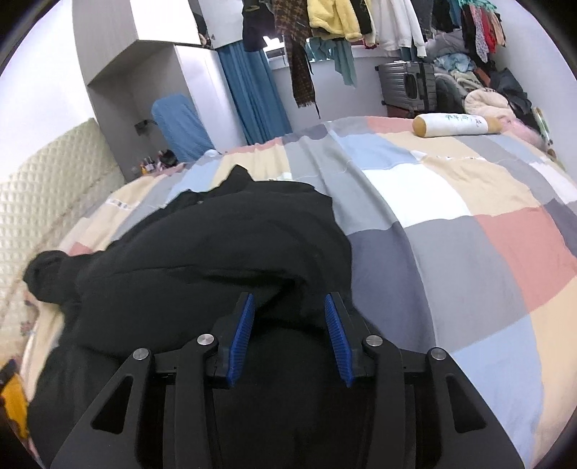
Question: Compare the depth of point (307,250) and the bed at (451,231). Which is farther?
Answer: the bed at (451,231)

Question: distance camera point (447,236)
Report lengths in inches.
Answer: 9.4 inches

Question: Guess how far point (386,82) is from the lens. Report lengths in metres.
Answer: 1.410 metres

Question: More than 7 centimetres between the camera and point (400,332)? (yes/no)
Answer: yes

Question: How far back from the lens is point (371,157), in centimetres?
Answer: 43.9 centimetres

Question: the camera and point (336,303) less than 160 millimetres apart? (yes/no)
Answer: yes

